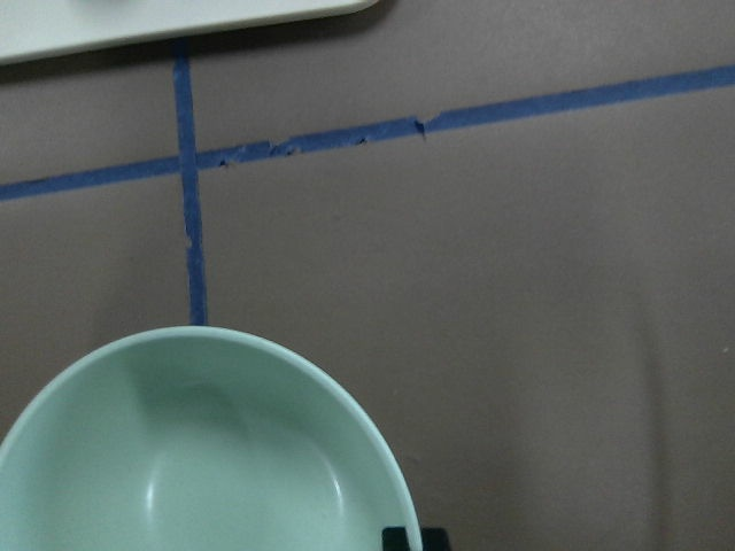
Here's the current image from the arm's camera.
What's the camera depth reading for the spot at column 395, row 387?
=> about 26.2 cm
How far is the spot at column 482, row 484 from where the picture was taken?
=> about 25.1 cm
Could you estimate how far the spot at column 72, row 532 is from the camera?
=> about 18.9 cm
